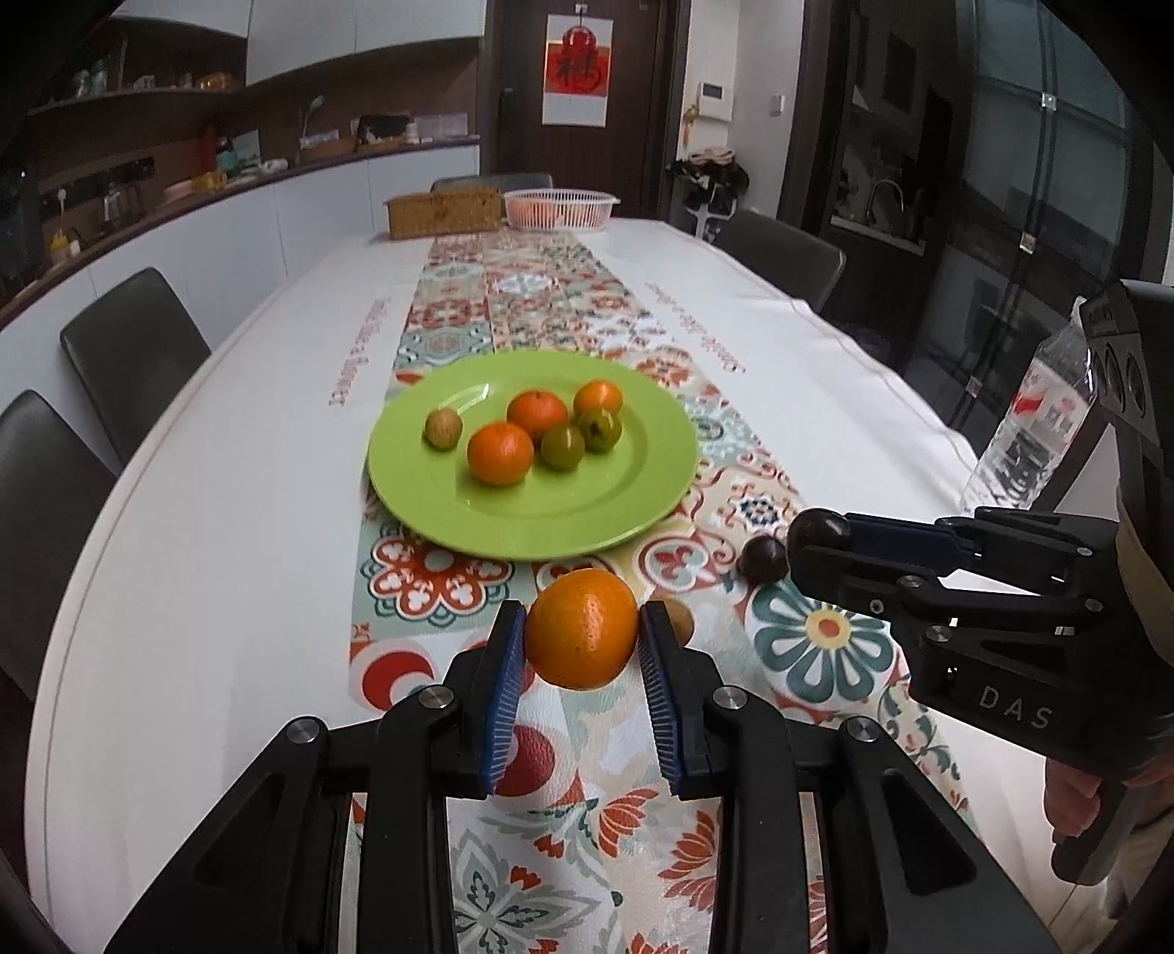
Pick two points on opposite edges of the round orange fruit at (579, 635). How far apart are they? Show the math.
Real span ≈ 3.2 cm
Endpoints: (566, 688), (598, 568)
Span in the image = sqrt((598 - 566)^2 + (688 - 568)^2) = 124 px
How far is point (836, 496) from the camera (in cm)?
29.7
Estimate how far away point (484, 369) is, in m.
0.356
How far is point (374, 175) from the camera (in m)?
1.341
